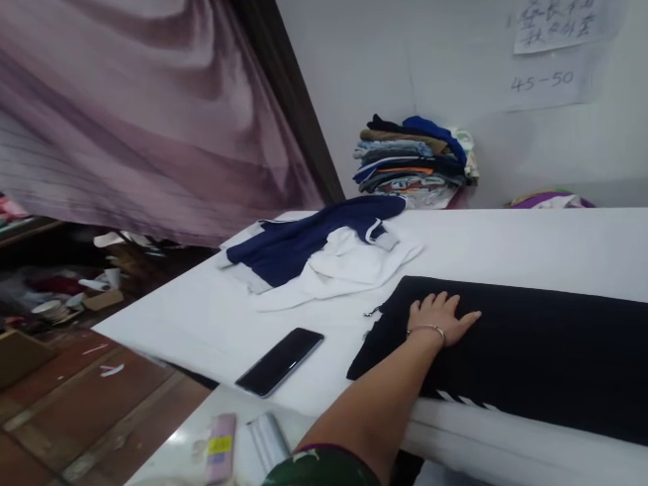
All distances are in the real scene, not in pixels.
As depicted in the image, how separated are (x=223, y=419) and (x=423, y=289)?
0.59 metres

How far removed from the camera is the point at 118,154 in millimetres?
1301

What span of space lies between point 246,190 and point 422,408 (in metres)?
1.57

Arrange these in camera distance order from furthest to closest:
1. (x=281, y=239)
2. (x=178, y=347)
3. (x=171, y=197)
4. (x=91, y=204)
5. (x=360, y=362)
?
(x=171, y=197), (x=91, y=204), (x=281, y=239), (x=178, y=347), (x=360, y=362)

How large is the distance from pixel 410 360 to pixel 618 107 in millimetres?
1365

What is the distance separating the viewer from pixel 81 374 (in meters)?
1.95

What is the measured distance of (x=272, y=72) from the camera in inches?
74.61

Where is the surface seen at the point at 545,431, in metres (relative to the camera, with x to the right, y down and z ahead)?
(0.248, 0.281, 0.282)

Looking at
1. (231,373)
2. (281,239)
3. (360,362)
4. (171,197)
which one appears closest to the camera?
(360,362)

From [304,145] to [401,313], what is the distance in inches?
75.90

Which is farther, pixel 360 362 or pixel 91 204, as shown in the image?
pixel 91 204

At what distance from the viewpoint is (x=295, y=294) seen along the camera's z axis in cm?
70.1

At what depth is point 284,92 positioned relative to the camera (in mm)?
1981

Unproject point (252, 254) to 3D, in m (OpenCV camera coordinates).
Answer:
(-0.194, 0.047, 0.911)

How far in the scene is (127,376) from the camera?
1787 millimetres

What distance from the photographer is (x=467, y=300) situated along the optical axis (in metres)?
0.54

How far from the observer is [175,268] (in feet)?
7.78

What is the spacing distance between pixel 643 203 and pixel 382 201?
113.3 cm

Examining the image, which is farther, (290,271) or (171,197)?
(171,197)

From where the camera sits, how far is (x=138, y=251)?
234.2 cm

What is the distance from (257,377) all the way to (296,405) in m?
0.10

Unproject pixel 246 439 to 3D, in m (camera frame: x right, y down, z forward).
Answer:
(-0.157, 0.525, 0.597)
